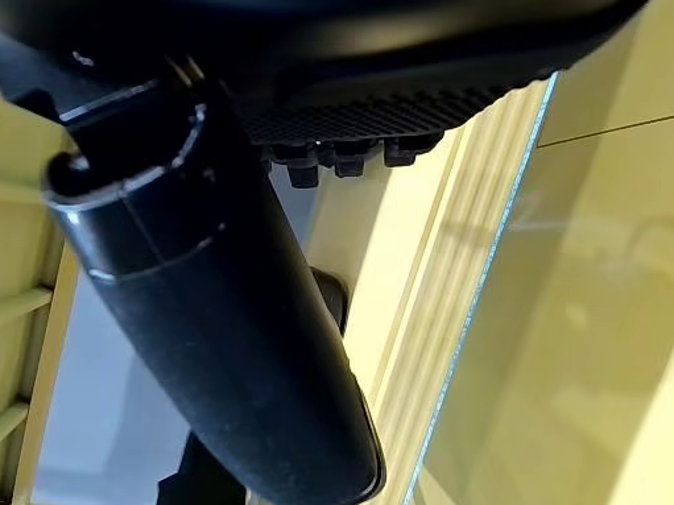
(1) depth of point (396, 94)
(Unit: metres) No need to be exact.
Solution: 0.07 metres
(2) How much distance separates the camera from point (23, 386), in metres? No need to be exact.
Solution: 0.63 metres
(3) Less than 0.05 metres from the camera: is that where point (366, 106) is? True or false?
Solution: False
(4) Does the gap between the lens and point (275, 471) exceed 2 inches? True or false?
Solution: True
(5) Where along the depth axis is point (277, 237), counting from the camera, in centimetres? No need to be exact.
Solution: 7 centimetres
